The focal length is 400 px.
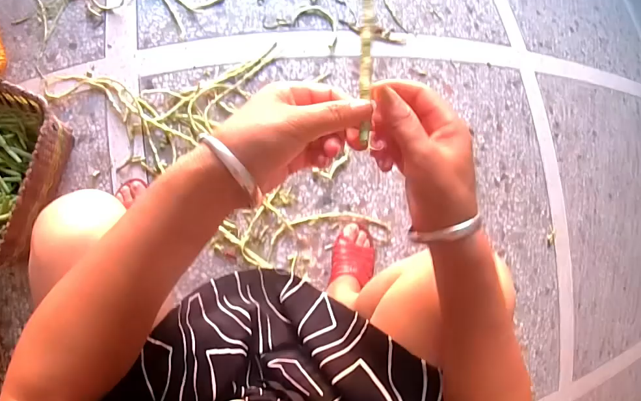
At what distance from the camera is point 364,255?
757mm

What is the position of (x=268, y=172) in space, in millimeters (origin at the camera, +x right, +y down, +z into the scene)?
(-33, -18, 254)

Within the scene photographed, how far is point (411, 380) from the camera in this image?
1.098 ft

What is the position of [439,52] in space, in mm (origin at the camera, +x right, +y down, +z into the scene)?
(294, -374, 914)

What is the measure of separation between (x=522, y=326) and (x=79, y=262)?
3.202 ft

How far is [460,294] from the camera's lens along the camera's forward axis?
27.8 cm

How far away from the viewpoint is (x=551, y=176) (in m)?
0.969

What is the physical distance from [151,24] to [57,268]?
2.264ft

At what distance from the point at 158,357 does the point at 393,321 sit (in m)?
0.215

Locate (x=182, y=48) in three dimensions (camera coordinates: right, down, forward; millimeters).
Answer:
(-271, -323, 748)

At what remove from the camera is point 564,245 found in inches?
37.61

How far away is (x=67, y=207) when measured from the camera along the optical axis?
26.5 centimetres

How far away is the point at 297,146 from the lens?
0.841 feet

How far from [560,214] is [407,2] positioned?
2.241 ft

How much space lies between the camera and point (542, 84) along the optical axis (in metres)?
1.010

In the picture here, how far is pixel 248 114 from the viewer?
9.77 inches

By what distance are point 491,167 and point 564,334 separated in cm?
51.4
